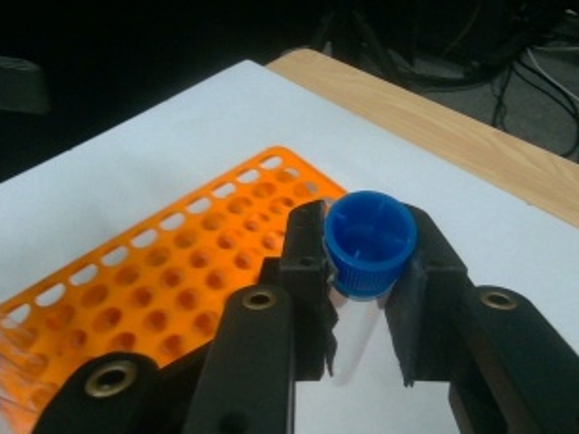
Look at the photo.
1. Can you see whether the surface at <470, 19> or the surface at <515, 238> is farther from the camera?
surface at <470, 19>
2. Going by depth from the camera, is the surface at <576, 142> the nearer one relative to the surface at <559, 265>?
no
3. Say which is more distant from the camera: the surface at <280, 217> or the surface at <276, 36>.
surface at <276, 36>
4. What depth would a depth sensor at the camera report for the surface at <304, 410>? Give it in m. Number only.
0.248
